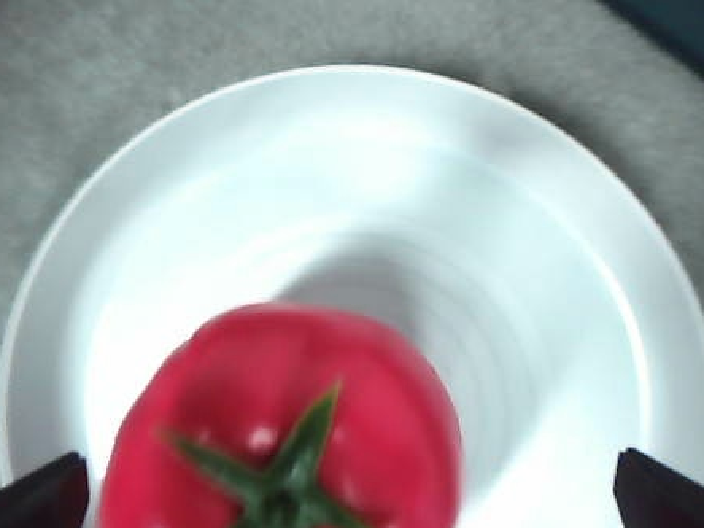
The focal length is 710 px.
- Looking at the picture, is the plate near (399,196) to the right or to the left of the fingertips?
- Right.
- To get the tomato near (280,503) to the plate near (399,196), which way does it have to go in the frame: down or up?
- Up.
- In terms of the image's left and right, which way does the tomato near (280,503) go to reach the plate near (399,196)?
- Right.
